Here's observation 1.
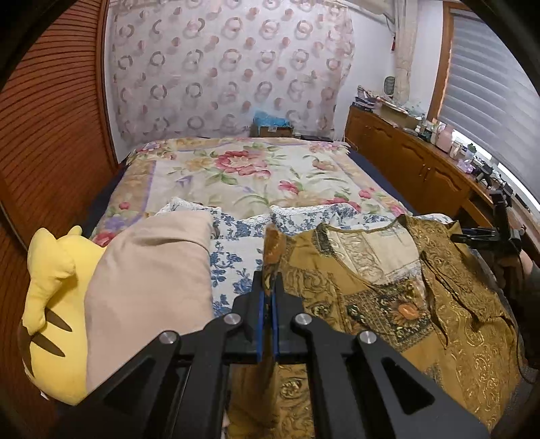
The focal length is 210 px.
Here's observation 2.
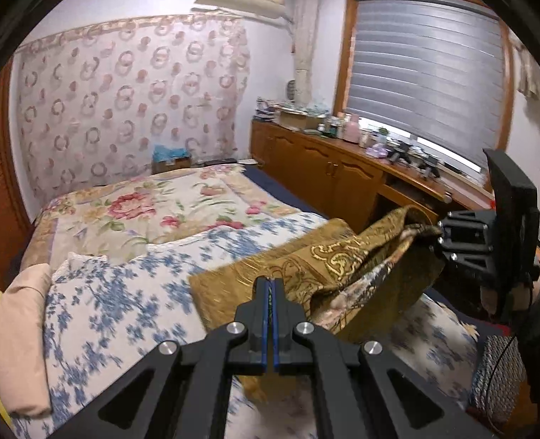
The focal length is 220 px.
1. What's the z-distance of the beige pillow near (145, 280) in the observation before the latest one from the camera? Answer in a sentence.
Along the camera's viewing axis, the beige pillow near (145, 280) in the observation before the latest one is 0.166 metres out.
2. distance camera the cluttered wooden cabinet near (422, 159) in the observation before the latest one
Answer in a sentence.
The camera sees the cluttered wooden cabinet near (422, 159) in the observation before the latest one at a depth of 1.189 metres.
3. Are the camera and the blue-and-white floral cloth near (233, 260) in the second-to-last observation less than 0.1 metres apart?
no
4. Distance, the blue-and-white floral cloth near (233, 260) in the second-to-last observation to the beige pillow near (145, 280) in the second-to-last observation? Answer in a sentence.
The direct distance between the blue-and-white floral cloth near (233, 260) in the second-to-last observation and the beige pillow near (145, 280) in the second-to-last observation works out to 0.105 metres.
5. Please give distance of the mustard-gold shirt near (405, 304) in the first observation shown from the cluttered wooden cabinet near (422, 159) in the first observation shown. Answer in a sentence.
The distance of the mustard-gold shirt near (405, 304) in the first observation shown from the cluttered wooden cabinet near (422, 159) in the first observation shown is about 1.518 metres.
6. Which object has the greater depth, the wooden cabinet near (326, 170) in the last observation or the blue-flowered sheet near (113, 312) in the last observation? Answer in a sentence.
For the wooden cabinet near (326, 170) in the last observation versus the blue-flowered sheet near (113, 312) in the last observation, the deeper object is the wooden cabinet.
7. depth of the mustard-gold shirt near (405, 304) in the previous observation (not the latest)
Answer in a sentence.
The mustard-gold shirt near (405, 304) in the previous observation (not the latest) has a depth from the camera of 0.207 metres.
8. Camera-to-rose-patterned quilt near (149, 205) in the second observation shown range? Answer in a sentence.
In camera coordinates, the rose-patterned quilt near (149, 205) in the second observation shown has a depth of 0.970 metres.
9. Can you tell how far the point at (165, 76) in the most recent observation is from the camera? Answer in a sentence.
The distance between the lens and the point at (165, 76) in the most recent observation is 1.442 metres.
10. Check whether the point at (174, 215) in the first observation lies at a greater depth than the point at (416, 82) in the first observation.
no
